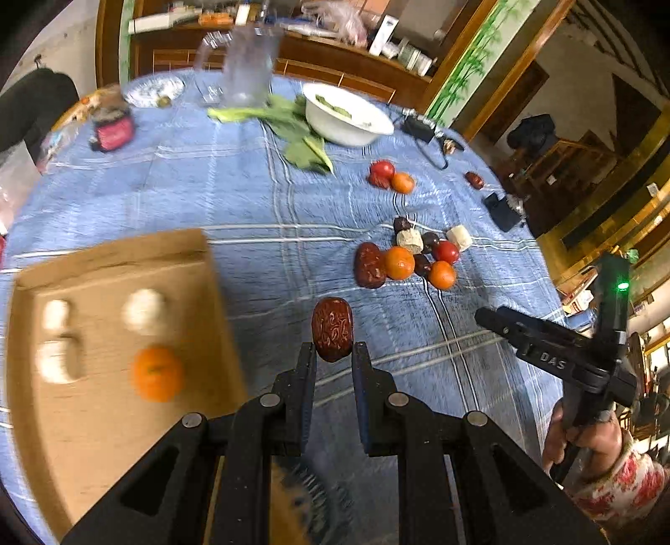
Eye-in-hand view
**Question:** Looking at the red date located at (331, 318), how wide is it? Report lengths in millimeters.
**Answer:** 20 millimeters

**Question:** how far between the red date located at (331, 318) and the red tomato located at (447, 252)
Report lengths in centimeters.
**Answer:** 21.4 centimeters

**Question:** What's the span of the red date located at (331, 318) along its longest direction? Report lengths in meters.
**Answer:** 0.032 meters

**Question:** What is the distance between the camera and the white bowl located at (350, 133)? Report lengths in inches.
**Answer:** 12.2 inches

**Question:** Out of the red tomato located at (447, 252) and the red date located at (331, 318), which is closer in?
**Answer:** The red date

